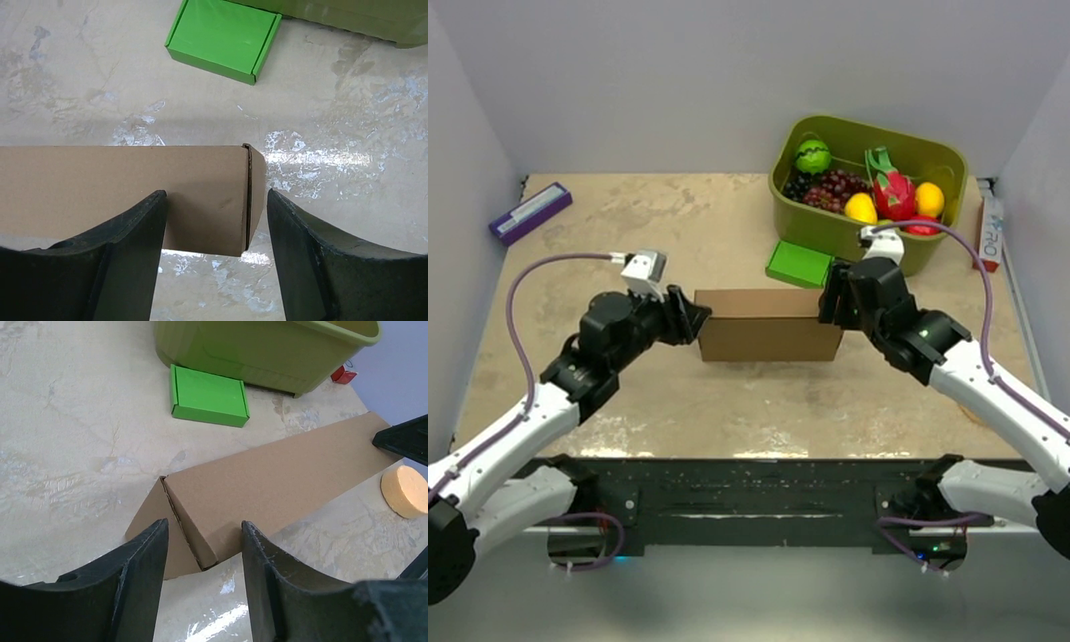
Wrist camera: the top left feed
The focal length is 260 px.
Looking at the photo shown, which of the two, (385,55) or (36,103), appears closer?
(385,55)

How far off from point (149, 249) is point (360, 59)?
1.078 ft

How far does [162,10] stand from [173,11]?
0.059ft

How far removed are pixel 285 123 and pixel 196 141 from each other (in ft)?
0.38

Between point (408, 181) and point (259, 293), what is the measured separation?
0.22 m

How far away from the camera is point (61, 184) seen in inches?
6.73

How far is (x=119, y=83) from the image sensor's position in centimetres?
38.1

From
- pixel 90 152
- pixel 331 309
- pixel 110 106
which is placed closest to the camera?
pixel 331 309

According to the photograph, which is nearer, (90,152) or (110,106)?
(90,152)

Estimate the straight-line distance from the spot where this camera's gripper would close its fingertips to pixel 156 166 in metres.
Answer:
0.04

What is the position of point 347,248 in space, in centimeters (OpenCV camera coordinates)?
(3.4, 2.2, 6.8)

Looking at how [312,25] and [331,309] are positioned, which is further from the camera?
[312,25]

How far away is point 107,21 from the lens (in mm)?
395

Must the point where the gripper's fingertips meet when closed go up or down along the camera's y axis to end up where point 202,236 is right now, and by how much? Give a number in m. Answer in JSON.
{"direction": "down", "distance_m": 0.022}

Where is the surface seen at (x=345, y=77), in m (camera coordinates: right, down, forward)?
(0.153, -0.106, 0.316)

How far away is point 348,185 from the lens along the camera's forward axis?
0.31 meters

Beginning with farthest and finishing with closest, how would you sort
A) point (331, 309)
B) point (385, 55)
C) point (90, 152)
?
point (385, 55), point (90, 152), point (331, 309)

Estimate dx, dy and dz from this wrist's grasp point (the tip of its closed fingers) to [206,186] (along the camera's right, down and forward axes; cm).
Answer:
(-0.6, -0.5, 0.0)

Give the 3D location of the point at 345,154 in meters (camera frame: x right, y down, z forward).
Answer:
(0.149, -0.012, 0.310)

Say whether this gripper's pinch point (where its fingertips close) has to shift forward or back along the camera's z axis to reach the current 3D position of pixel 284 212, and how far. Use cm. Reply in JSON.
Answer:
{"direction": "back", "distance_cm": 3.9}

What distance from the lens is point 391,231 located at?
0.29m

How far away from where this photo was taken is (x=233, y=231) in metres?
0.14

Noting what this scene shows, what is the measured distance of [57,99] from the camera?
40.2cm

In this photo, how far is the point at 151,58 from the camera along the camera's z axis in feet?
1.23

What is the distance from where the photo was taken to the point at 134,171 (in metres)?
0.16

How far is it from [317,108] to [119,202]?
0.26 m

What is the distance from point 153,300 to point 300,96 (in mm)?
325
